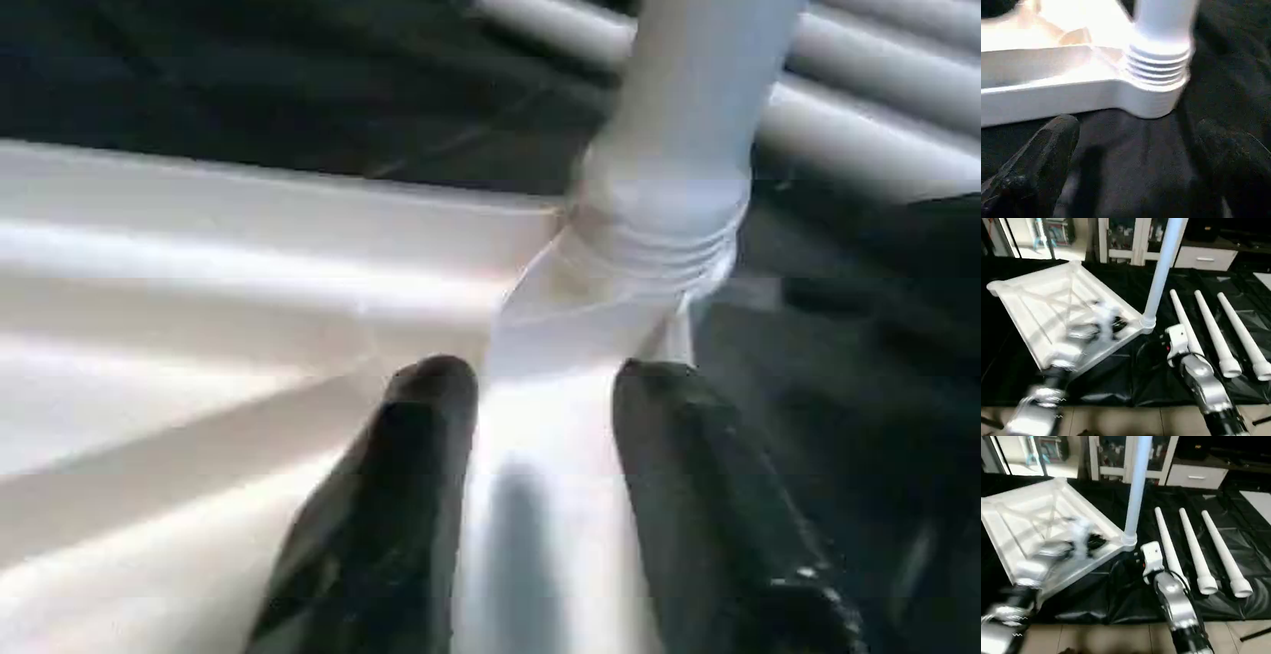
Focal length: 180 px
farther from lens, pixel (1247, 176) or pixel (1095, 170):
pixel (1095, 170)
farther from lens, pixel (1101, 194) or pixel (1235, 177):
pixel (1101, 194)
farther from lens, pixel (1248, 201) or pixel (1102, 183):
pixel (1102, 183)
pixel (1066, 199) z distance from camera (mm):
122
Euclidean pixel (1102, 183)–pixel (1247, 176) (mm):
95
